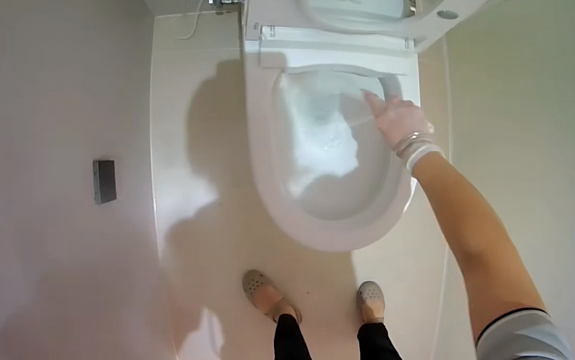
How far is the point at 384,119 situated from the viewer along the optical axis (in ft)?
1.690

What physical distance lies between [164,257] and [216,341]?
361 millimetres

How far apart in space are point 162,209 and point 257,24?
681mm

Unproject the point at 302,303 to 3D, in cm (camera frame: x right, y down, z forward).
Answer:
(5.3, 42.9, 107.6)

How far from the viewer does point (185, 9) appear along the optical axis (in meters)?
0.935

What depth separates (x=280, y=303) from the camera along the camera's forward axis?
1012 mm

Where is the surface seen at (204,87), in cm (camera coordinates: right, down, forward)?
(-26.3, -29.5, 98.0)

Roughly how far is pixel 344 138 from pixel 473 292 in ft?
1.948

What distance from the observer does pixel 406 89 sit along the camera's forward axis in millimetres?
649

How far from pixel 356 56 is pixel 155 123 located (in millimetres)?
669

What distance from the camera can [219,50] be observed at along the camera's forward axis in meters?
0.983

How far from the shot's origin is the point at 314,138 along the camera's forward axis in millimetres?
815

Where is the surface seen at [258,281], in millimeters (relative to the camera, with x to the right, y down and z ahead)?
(-97, 329, 1024)

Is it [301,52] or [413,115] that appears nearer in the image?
[413,115]

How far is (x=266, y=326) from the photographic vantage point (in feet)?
3.404

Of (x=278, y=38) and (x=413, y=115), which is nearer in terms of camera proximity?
(x=413, y=115)

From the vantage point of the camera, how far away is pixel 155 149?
3.222 ft

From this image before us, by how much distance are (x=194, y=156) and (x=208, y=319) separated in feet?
1.840

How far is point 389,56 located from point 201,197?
2.266 ft

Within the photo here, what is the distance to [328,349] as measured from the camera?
111.1 centimetres
